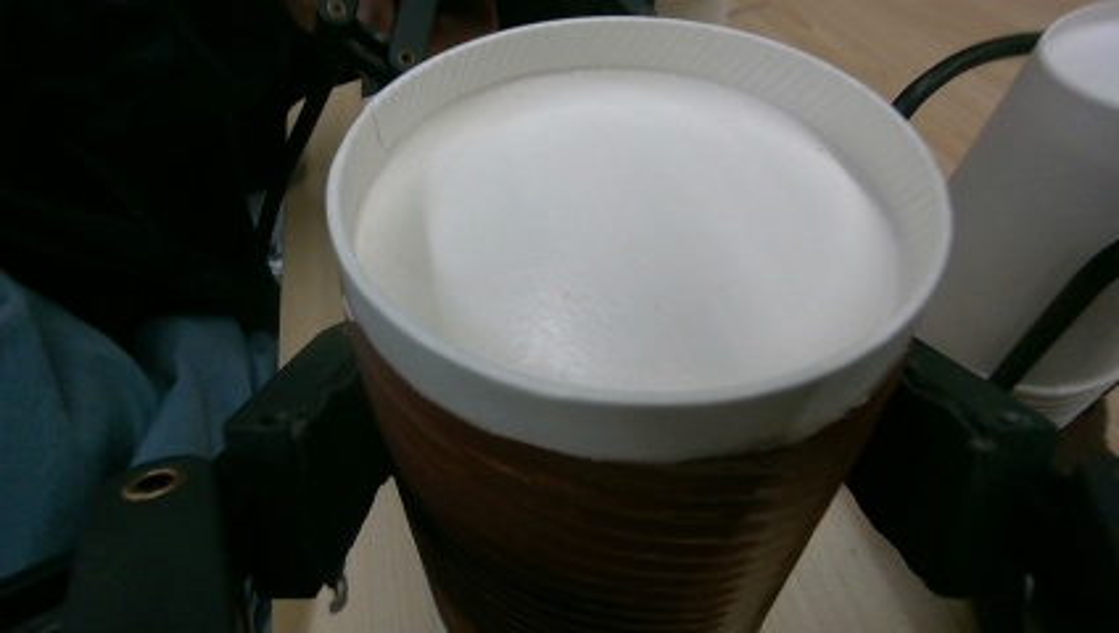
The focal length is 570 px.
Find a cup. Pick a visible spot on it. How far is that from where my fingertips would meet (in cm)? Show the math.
Where the fingertips would meet: at (602, 360), depth ≈ 11.2 cm
Cup: at (639, 214), depth ≈ 7.5 cm
Forward = object depth − fingertip depth = 7.5 − 11.2 = -3.7 cm
Right of the fingertips ≈ 0.2 cm
Down from the fingertips ≈ -2.2 cm
Total distance = √(forward² + right² + down²) = √((-3.7)² + 0.2² + (-2.2)²) = 4.3 cm
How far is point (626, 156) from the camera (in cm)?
8.2
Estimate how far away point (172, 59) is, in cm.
30.9
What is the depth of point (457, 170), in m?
0.081
